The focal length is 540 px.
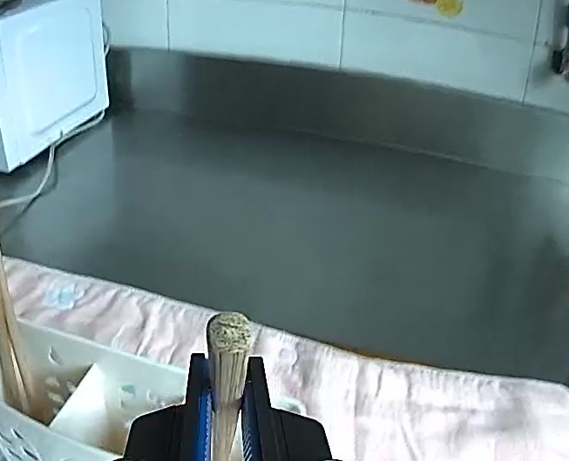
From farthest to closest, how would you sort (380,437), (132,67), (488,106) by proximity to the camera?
(132,67) > (488,106) > (380,437)

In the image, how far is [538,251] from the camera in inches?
27.45

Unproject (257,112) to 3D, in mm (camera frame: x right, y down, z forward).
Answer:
(-48, -218, 978)

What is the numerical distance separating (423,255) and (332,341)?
8.14 inches

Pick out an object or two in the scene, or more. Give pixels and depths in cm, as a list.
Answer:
- pink cloth [396, 421]: 42.9 cm

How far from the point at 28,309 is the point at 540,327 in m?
0.567

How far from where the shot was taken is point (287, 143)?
916mm

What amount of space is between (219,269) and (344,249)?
16.0 centimetres

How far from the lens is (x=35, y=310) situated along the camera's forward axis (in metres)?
0.507

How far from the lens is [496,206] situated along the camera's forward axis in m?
0.793

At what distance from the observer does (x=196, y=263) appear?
618mm

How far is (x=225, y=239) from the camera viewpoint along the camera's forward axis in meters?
0.665

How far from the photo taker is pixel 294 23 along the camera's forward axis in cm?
89.3

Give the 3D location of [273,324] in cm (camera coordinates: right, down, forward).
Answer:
(-1.1, 9.6, 54.2)

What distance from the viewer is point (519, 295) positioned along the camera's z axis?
0.612 m

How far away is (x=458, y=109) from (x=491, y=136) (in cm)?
7.7

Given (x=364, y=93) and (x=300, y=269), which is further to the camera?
(x=364, y=93)

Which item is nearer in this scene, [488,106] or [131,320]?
[131,320]
